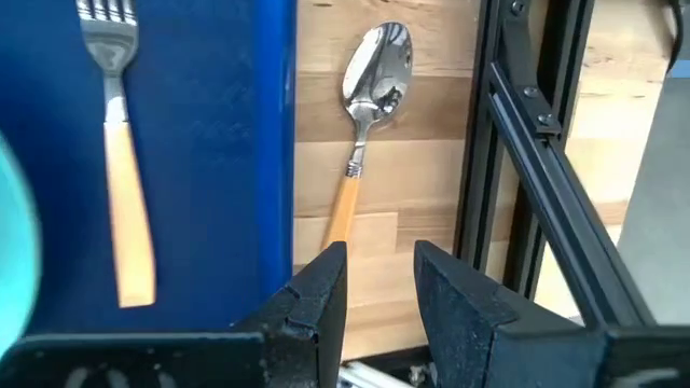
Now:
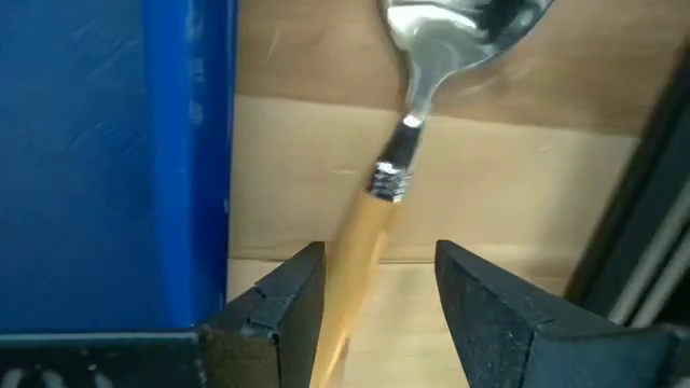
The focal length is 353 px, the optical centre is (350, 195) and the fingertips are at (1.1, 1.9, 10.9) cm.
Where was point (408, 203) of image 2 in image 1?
[364, 179]
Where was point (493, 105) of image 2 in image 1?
[393, 133]
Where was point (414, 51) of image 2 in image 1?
[357, 118]
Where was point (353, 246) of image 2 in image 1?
[341, 204]
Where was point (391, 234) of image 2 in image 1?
[358, 196]
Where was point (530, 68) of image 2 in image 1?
[405, 116]
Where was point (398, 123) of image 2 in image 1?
[354, 145]
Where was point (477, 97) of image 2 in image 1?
[385, 131]
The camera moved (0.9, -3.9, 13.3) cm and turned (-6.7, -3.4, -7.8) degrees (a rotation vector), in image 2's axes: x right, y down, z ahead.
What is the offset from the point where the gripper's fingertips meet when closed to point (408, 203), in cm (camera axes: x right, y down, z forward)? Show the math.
Match in image 1: (364, 179)
Lens distortion: small
Corrected for the turn = (364, 179) rotated by (6.7, 3.4, 7.8) degrees = (390, 141)
Shift in y = 141 - 203 = -62 px
Pixels from centre = 141 - 195 = -54 px
Depth = (focal length × move down - pixels from centre × move ahead) / shift = (353 × (-3.9) - (-54) × 13.3) / (-62) = (-1376.7 - (-718.2)) / (-62) = -658.5 / (-62) = 10.6 cm
Right of the camera = (x - centre x) × depth / focal length = (408 - 350) × 10.6 / 353 = 1.7 cm
Down from the camera = (y - centre y) × depth / focal length = (203 - 195) × 10.6 / 353 = 0.2 cm
From the fingertips = (right, down, depth) - fingertips = (1.7, 0.2, 10.6) - (1.1, 1.9, 10.9) = (0.6, -1.7, -0.3) cm
Is that point where the fingertips would close? maybe
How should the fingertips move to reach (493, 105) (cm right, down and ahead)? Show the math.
Match in image 1: (393, 133)
Lens distortion: small
Corrected for the turn = (393, 133) rotated by (6.7, 3.4, 7.8) degrees = (427, 97)
Shift in x = 427 - 493 = -66 px
Pixels from centre = 427 - 350 = 77 px
Depth = (focal length × move right - pixels from centre × move ahead) / shift = (353 × 0.9 - 77 × 13.3) / (-66) = (317.7 - 1024.1) / (-66) = -706.4 / (-66) = 10.7 cm
Right of the camera = (x - centre x) × depth / focal length = (493 - 350) × 10.7 / 353 = 4.3 cm
Down from the camera = (y - centre y) × depth / focal length = (105 - 195) × 10.7 / 353 = -2.7 cm
From the fingertips = (right, down, depth) - fingertips = (4.3, -2.7, 10.7) - (1.1, 1.9, 10.9) = (3.2, -4.6, -0.2) cm
Is that point where the fingertips would close? no
